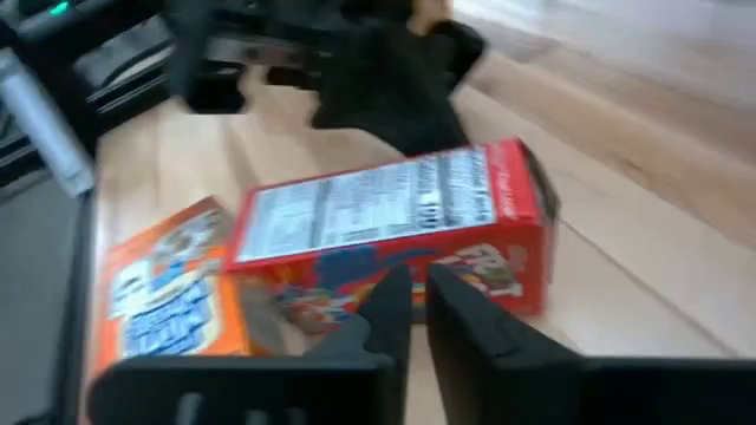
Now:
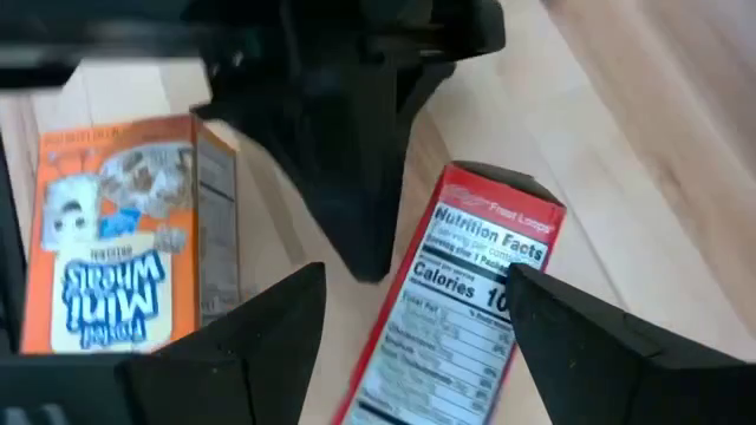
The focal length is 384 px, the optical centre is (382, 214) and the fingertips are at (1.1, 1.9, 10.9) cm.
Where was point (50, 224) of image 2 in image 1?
[114, 302]
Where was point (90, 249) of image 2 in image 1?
[145, 302]
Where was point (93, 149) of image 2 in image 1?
[144, 242]
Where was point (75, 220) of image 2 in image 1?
[133, 289]
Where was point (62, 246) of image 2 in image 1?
[123, 310]
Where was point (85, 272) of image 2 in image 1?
[139, 319]
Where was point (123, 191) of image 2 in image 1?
[169, 255]
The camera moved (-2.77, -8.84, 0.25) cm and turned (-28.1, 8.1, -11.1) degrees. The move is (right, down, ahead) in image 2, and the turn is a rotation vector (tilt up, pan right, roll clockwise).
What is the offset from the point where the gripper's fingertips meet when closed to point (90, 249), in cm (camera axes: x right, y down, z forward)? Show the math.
Same point in image 1: (145, 302)
Lens distortion: small
Without the rotation = (145, 302) rotated by (28.1, -8.1, 11.1) degrees = (54, 48)
Parallax in y = 48 - 249 = -201 px
Pixels from centre = 48 - 214 = -166 px
Depth = (focal length · move down - pixels from centre · move ahead) / parallax = (384 · (-8.84) - (-166) · 0.25) / (-201) = (-3394.56 - (-41.5)) / (-201) = -3353.06 / (-201) = 16.7 cm
Right of the camera ≈ -12.9 cm
Down from the camera ≈ 1.5 cm
From the fingertips = (right, down, depth) - fingertips = (-12.9, 1.5, 16.7) - (1.1, 1.9, 10.9) = (-14.0, -0.4, 5.8) cm
Between the fingers? no
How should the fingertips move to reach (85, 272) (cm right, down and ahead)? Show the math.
Same point in image 1: (139, 319)
Lens distortion: small
Without the rotation = (139, 319) rotated by (28.1, -8.1, 11.1) degrees = (50, 67)
Parallax in y = 67 - 272 = -205 px
Pixels from centre = 67 - 214 = -147 px
Depth = (focal length · move down - pixels from centre · move ahead) / parallax = (384 · (-8.84) - (-147) · 0.25) / (-205) = (-3394.56 - (-36.75)) / (-205) = -3357.81 / (-205) = 16.4 cm
Right of the camera ≈ -12.9 cm
Down from the camera ≈ 2.5 cm
From the fingertips = (right, down, depth) - fingertips = (-12.9, 2.5, 16.4) - (1.1, 1.9, 10.9) = (-14.0, 0.6, 5.5) cm
Between the fingers? no
